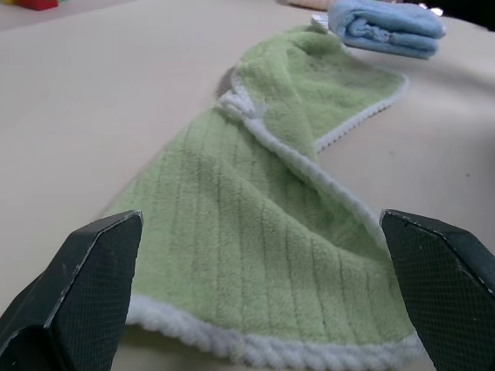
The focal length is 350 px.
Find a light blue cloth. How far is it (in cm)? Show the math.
Pixel: (386, 24)
Edge pixels: (328, 18), (444, 35)
Size in pixels = √((444 - 328)² + (35 - 18)²) = 117 px
Actual size ≈ 16.9 cm
Distance from the camera = focal length · actual size / size in pixels = 350 · 16.9 / 117 = 50.6 cm
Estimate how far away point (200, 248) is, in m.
0.167
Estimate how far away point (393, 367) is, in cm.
13.6
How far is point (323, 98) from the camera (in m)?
0.326
